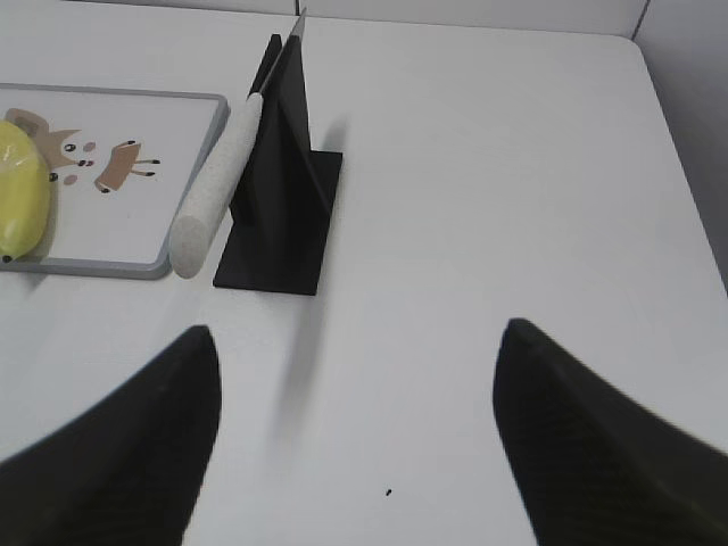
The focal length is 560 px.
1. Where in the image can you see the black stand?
(x=279, y=228)
